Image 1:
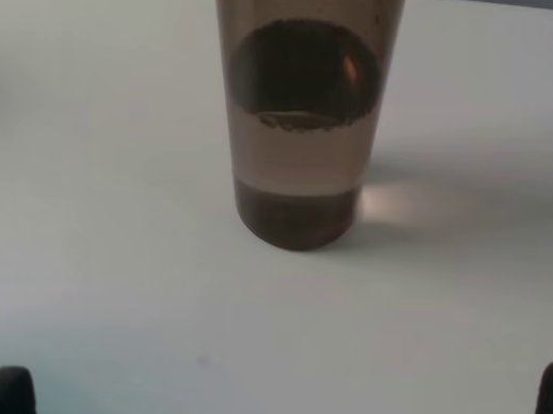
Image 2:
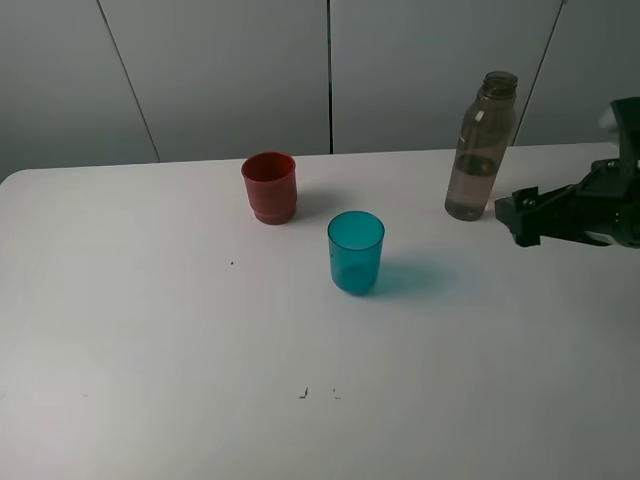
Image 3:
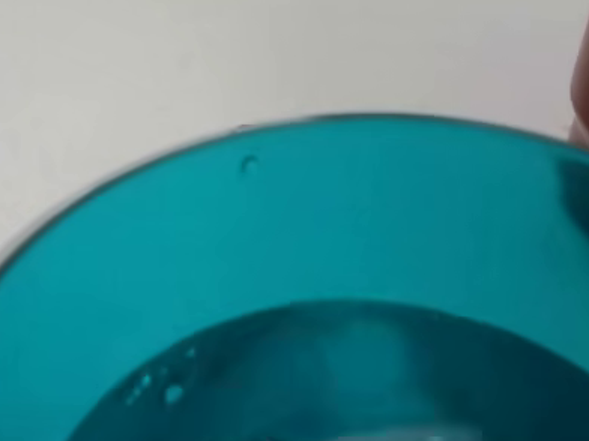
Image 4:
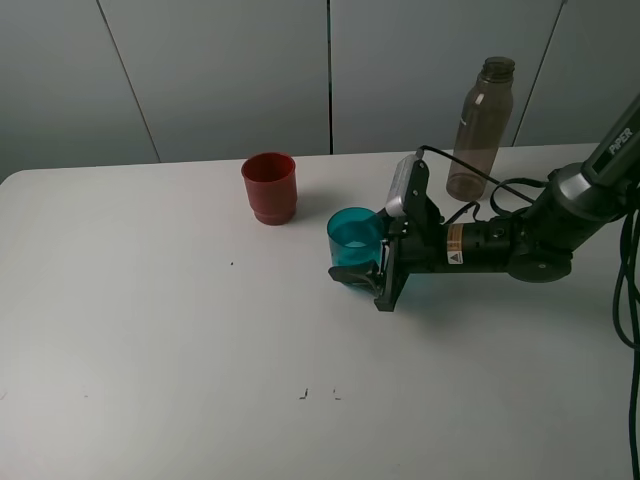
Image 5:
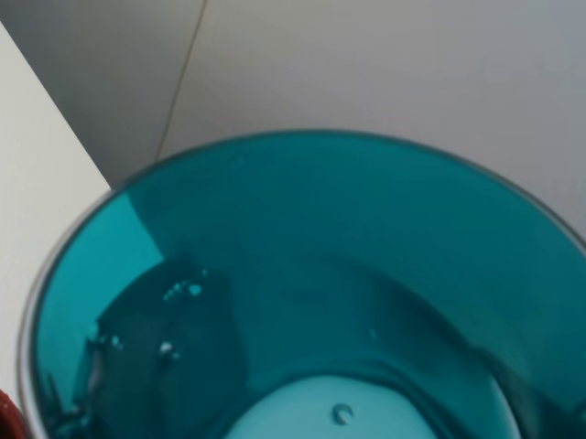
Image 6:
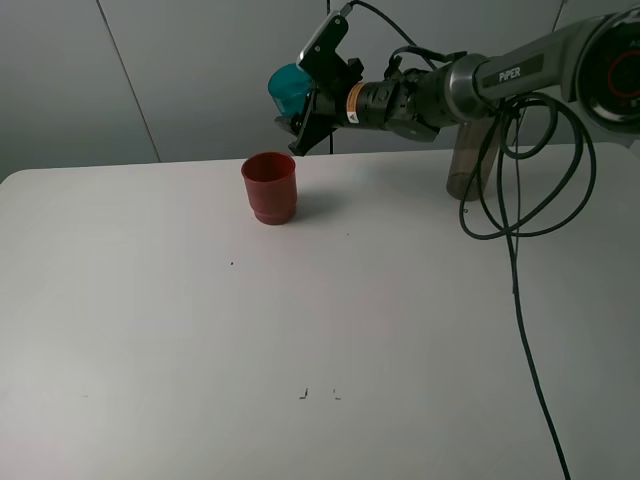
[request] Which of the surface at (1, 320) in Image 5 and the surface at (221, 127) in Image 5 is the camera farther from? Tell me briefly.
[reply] It would be the surface at (221, 127) in Image 5.
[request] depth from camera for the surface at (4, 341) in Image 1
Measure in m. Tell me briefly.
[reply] I'd estimate 0.283 meters.
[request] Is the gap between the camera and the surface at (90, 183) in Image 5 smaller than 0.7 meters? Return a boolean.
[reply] true
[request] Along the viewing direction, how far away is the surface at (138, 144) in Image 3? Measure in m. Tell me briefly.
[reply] Depth: 0.249 meters.
